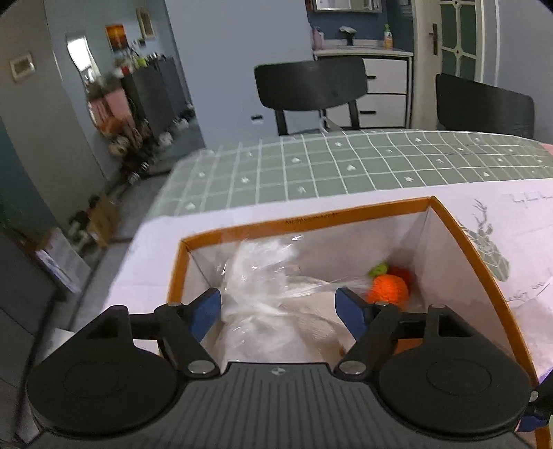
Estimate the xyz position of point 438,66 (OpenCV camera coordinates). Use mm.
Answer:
(1130, -1156, 1289)

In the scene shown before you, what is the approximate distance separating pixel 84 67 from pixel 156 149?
1276 mm

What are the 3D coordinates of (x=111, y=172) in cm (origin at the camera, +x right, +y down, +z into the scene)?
(-165.8, -57.5, 215.0)

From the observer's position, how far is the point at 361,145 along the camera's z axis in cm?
50.8

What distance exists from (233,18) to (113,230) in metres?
1.681

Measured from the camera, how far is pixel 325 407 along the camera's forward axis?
4.6 cm

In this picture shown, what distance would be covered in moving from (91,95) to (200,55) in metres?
1.322

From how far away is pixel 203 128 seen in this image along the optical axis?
72.51 inches

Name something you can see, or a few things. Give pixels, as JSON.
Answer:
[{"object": "orange-rimmed box", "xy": [310, 218]}]

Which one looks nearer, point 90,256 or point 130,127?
point 90,256

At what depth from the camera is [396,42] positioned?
154.0cm

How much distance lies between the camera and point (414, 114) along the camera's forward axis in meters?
1.668

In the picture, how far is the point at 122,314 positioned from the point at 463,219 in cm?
41.9

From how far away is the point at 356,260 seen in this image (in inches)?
9.31

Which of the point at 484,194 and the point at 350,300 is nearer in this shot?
the point at 350,300

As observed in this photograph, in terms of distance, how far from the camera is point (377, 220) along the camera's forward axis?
210mm

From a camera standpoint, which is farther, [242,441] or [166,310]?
[166,310]

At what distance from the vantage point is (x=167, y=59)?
2664 mm
